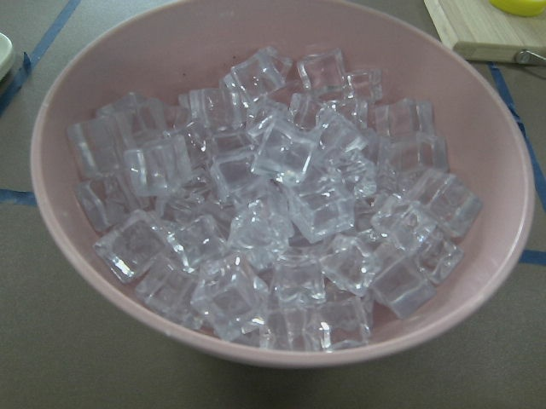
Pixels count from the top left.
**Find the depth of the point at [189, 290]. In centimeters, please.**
16.3

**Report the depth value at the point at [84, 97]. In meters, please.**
0.180

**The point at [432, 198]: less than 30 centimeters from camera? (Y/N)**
Y

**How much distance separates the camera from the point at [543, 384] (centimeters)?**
20.9

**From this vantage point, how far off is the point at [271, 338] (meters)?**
0.154

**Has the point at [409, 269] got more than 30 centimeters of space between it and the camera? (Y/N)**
N

